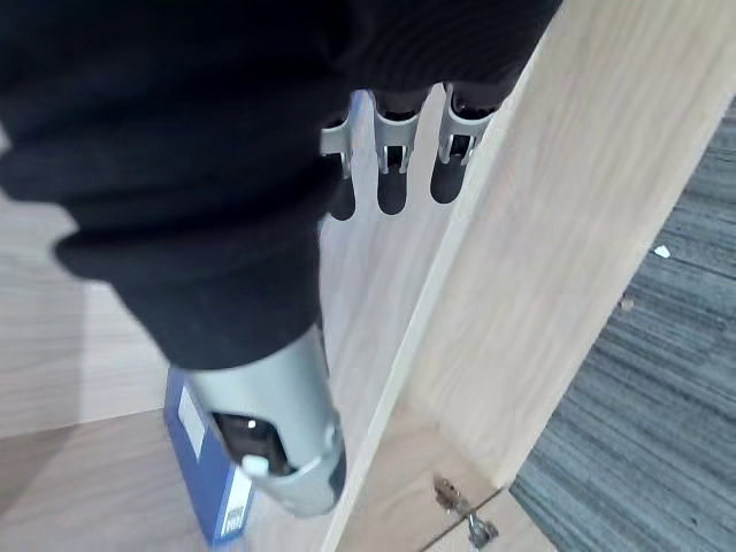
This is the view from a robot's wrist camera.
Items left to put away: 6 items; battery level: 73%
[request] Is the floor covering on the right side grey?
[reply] Yes, the floor covering on the right is grey with darker streaks.
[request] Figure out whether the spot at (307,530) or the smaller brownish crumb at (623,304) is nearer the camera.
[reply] spot at (307,530)
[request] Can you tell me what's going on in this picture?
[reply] A robot hand with a black covering and grey fingers reaches into a pale wooden cabinet holding a blue object with white labels, with a grey striped carpet to the right.
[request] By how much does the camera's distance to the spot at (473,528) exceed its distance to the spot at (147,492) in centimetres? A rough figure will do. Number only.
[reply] 9
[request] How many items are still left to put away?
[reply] 6 items
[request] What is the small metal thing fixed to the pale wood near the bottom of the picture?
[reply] A cabinet hinge
